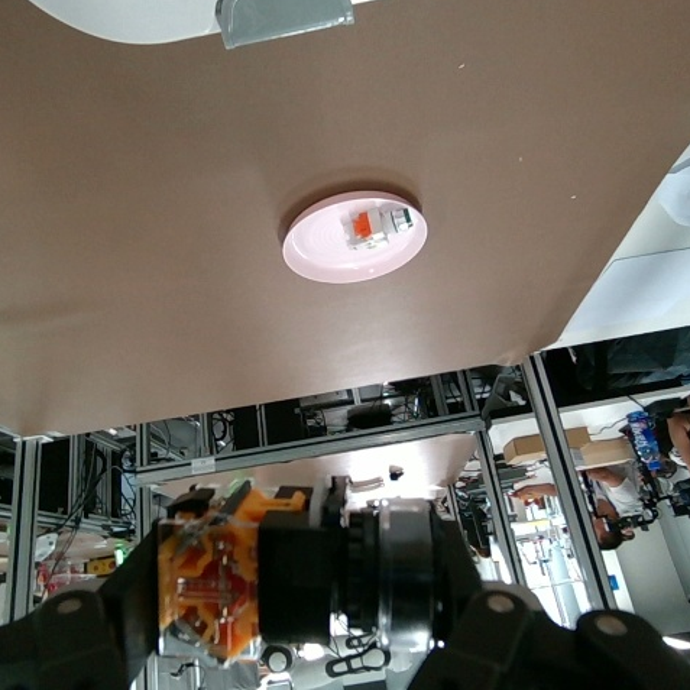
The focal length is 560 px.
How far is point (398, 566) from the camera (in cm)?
12.5
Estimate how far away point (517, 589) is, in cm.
11.8
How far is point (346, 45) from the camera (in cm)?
45.6
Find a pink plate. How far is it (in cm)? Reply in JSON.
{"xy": [318, 255], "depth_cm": 72.1}
